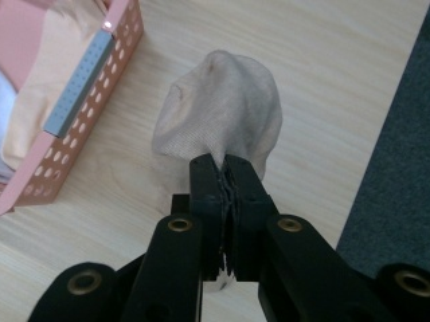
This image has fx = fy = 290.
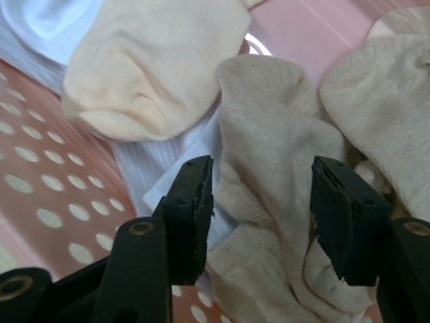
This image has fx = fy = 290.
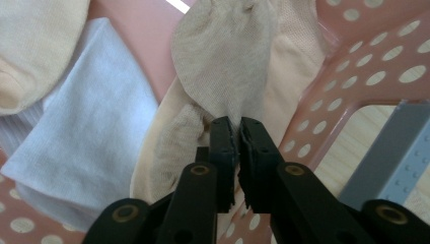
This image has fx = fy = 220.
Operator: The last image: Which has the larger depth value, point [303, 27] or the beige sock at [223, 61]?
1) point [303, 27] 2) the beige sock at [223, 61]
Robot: 1
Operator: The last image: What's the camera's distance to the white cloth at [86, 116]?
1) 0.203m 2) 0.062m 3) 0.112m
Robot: 3
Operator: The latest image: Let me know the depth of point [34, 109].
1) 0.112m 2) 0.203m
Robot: 1
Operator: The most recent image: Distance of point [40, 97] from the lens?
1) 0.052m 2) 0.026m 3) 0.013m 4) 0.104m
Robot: 4
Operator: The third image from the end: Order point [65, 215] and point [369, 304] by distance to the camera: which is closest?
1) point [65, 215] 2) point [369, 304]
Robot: 2
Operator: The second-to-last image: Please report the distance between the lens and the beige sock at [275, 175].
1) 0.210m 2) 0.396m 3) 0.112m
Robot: 3
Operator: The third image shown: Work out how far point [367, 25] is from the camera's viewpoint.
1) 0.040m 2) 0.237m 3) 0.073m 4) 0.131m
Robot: 4
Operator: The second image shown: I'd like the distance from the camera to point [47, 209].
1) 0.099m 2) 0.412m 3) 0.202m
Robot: 1
